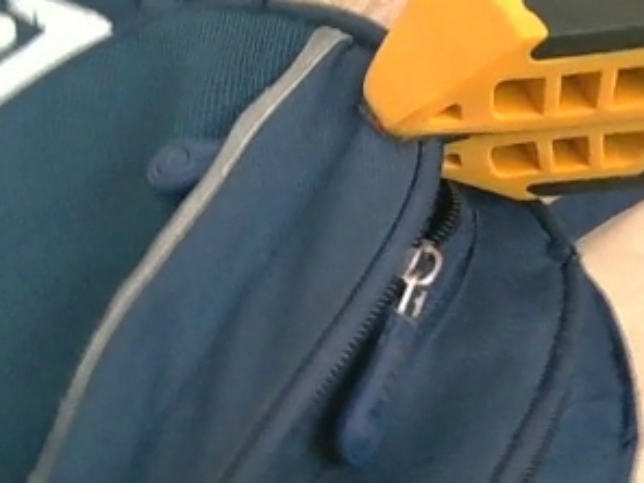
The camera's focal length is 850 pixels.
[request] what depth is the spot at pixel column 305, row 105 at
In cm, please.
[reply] about 18.9 centimetres
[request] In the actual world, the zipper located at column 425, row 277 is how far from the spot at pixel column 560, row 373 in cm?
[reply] about 4.0 centimetres
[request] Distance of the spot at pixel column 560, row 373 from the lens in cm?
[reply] about 18.5 centimetres
